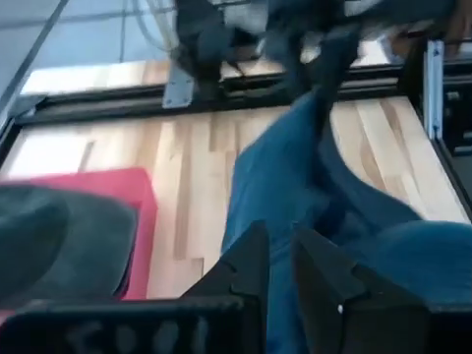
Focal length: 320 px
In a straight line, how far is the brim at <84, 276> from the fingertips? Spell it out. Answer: thirty-four centimetres
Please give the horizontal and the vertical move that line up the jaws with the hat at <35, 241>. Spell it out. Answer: left by twenty-five centimetres; down by thirteen centimetres
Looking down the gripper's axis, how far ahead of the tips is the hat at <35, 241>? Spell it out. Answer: twenty centimetres
